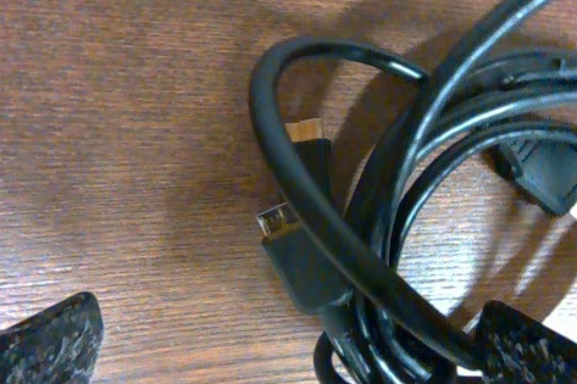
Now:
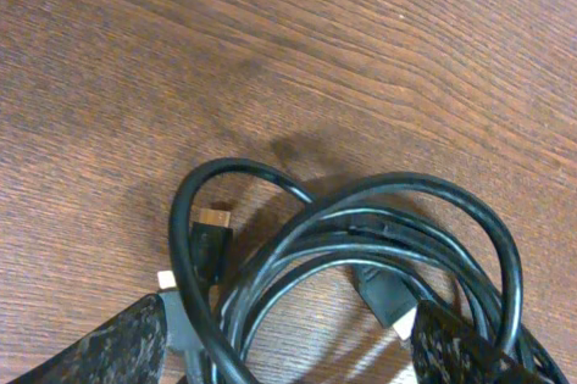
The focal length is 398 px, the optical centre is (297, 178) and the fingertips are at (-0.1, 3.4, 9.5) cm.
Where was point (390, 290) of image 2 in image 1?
[556, 166]
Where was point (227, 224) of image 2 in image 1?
[321, 136]
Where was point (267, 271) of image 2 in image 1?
[410, 168]
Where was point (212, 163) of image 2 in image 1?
[282, 46]
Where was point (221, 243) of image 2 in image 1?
[321, 160]
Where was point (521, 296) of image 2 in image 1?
out of view
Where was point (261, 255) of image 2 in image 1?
[388, 154]
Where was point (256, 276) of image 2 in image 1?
[398, 177]
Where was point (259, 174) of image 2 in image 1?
[344, 55]
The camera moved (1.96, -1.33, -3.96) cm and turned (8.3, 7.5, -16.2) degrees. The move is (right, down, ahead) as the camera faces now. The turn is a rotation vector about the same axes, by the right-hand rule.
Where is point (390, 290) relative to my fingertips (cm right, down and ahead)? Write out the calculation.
In image 1: (556, 166)
Lens distortion: small
Corrected for the turn = (556, 166) rotated by (-8.3, -7.5, 16.2) degrees = (477, 284)
Parallax in x = 477 − 390 = 87 px
Pixels from centre = 477 − 297 = 180 px
Depth = (focal length × move right − pixels from centre × move ahead) ÷ parallax = (398 × 1.96 − 180 × (-3.96)) ÷ 87 = (780.08 − (-712.8)) ÷ 87 = 1492.88 ÷ 87 = 17.2 cm
Right of the camera = (x − centre x) × depth ÷ focal length = (390 − 297) × 17.2 ÷ 398 = 4.0 cm
Down from the camera = (y − centre y) × depth ÷ focal length = (290 − 178) × 17.2 ÷ 398 = 4.8 cm
From the fingertips = (right, down, depth) − fingertips = (4.0, 4.8, 17.2) − (-0.1, 3.4, 9.5) = (4.1, 1.4, 7.7) cm
Would the fingertips close on that exact spot? no
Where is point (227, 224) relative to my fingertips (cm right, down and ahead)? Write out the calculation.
In image 1: (321, 136)
Lens distortion: small
Corrected for the turn = (321, 136) rotated by (-8.3, -7.5, 16.2) degrees = (272, 194)
Parallax in x = 272 − 227 = 45 px
Pixels from centre = 272 − 297 = -25 px
Depth = (focal length × move right − pixels from centre × move ahead) ÷ parallax = (398 × 1.96 − (-25) × (-3.96)) ÷ 45 = (780.08 − 99) ÷ 45 = 681.08 ÷ 45 = 15.1 cm
Right of the camera = (x − centre x) × depth ÷ focal length = (227 − 297) × 15.1 ÷ 398 = -2.7 cm
Down from the camera = (y − centre y) × depth ÷ focal length = (224 − 178) × 15.1 ÷ 398 = 1.7 cm
From the fingertips = (right, down, depth) − fingertips = (-2.7, 1.7, 15.1) − (-0.1, 3.4, 9.5) = (-2.6, -1.7, 5.6) cm
Would the fingertips close on that exact spot? no
